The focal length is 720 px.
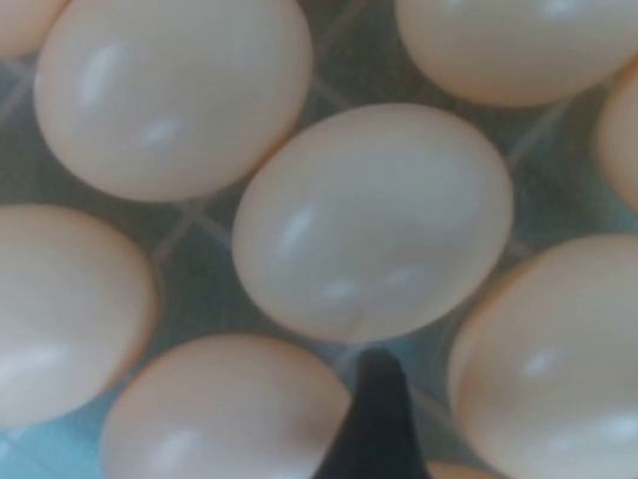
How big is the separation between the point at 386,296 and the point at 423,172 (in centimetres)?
2.2

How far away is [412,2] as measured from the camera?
0.130m

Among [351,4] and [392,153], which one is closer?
[392,153]

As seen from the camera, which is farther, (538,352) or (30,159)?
(30,159)

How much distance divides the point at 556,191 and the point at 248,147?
0.072 m

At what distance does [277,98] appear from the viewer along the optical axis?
0.130 meters

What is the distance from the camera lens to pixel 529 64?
12.7 cm

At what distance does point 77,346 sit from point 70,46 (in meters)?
0.054

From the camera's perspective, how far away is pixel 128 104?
125 mm

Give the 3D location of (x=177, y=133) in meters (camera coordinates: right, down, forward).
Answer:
(-0.025, -0.019, 0.127)

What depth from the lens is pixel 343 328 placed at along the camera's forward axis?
0.422 ft

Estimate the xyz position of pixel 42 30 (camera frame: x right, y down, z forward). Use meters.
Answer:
(-0.054, -0.041, 0.142)

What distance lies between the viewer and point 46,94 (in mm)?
129

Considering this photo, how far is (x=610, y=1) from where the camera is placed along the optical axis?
0.121 metres

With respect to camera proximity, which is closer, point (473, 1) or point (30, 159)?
point (473, 1)

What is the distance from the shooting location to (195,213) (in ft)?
0.548

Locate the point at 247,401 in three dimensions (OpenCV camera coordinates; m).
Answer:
(-0.013, 0.029, 0.129)

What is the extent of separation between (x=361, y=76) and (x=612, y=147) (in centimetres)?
5.6

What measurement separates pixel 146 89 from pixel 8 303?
4.6cm

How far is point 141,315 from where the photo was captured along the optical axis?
5.59 inches

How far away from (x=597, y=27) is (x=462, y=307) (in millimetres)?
65
